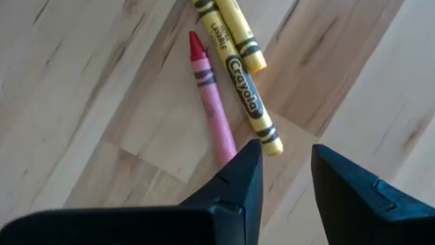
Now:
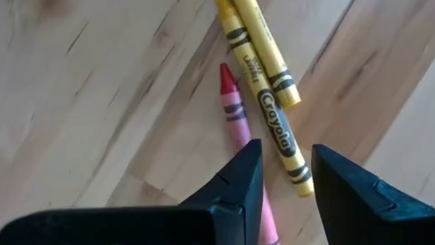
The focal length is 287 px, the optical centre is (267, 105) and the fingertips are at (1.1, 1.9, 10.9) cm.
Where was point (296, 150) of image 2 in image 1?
[263, 112]
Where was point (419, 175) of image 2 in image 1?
[378, 131]
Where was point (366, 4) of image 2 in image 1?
out of view
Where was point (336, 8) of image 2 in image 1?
out of view
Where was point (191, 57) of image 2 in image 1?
[161, 25]
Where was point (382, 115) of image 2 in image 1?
[343, 78]
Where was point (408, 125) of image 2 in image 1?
[366, 87]
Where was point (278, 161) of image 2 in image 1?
[247, 123]
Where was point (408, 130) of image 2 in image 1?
[367, 92]
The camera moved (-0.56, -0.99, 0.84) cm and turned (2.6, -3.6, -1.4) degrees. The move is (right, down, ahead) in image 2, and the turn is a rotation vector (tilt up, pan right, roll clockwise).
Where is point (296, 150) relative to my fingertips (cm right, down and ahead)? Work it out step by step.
In image 1: (263, 112)
Lens distortion: small
With the camera's turn undone = (263, 112) rotated by (-2.6, 3.6, 1.4) degrees = (281, 125)
Disparity in y = 125 - 150 = -25 px
Pixels from centre = 125 - 105 = 20 px
Depth = (focal length × move down - pixels from centre × move ahead) / disparity = (287 × (-0.99) - 20 × 0.84) / (-25) = (-284.13 - 16.8) / (-25) = -300.93 / (-25) = 12.0 cm
Right of the camera = (x - centre x) × depth / focal length = (296 - 267) × 12.0 / 287 = 1.2 cm
Down from the camera = (y - centre y) × depth / focal length = (150 - 105) × 12.0 / 287 = 1.9 cm
From the fingertips = (right, down, depth) - fingertips = (1.2, 1.9, 12.0) - (1.1, 1.9, 10.9) = (0.1, 0.0, 1.1) cm
Between the fingers? maybe
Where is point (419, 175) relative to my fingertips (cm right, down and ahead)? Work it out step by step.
In image 1: (378, 131)
Lens distortion: small
With the camera's turn undone = (378, 131) rotated by (-2.6, 3.6, 1.4) degrees = (399, 148)
Disparity in y = 148 - 175 = -27 px
Pixels from centre = 148 - 105 = 43 px
Depth = (focal length × move down - pixels from centre × move ahead) / disparity = (287 × (-0.99) - 43 × 0.84) / (-27) = (-284.13 - 36.12) / (-27) = -320.25 / (-27) = 11.9 cm
Right of the camera = (x - centre x) × depth / focal length = (419 - 267) × 11.9 / 287 = 6.3 cm
Down from the camera = (y - centre y) × depth / focal length = (175 - 105) × 11.9 / 287 = 2.9 cm
From the fingertips = (right, down, depth) - fingertips = (6.3, 2.9, 11.9) - (1.1, 1.9, 10.9) = (5.2, 1.0, 1.0) cm
Between the fingers? no
